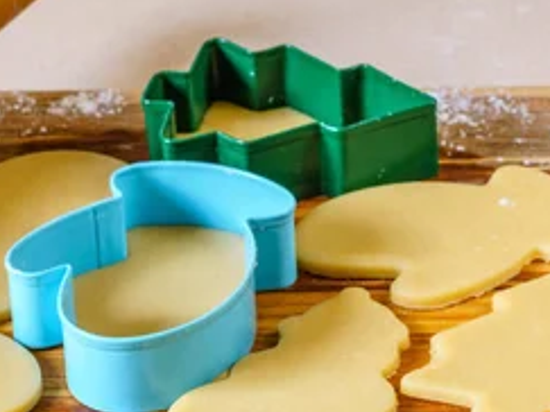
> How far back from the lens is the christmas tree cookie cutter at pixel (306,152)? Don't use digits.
Ninety-one centimetres
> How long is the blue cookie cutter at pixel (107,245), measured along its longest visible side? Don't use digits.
Eight centimetres
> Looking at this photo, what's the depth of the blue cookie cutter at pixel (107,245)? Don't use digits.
Eighty-seven centimetres
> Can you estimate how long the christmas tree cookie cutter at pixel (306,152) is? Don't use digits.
Nine centimetres
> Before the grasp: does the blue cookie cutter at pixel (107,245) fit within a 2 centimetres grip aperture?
Nope
